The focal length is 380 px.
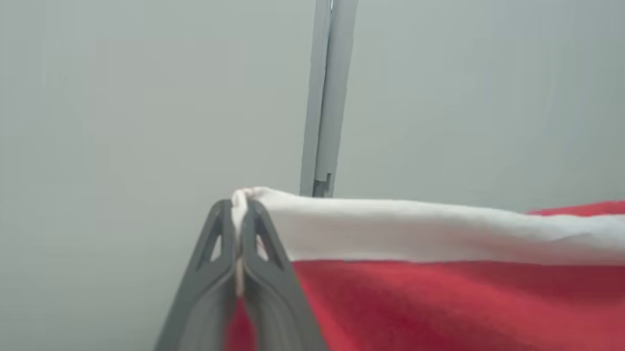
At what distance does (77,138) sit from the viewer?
472 mm

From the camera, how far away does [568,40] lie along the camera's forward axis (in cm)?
92.1

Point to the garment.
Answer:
(523, 339)

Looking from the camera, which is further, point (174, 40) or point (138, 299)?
point (138, 299)

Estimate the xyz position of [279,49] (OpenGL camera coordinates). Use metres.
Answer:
(-0.052, 0.198, -0.598)

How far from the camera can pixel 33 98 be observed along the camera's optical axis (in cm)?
43.3

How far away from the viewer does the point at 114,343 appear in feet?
1.868

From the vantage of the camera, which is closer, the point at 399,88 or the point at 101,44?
the point at 101,44

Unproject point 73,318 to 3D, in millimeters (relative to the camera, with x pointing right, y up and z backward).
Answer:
(-366, -222, -525)

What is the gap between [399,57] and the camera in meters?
0.719

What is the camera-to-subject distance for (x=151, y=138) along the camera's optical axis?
0.526m

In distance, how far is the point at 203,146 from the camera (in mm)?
572

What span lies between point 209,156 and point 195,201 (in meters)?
0.076

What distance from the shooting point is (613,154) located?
3.721 feet

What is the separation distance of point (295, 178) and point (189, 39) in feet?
0.951

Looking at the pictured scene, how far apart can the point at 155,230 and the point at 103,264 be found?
9.4 cm

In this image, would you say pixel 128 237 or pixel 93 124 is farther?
pixel 128 237

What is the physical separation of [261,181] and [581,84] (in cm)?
81.5
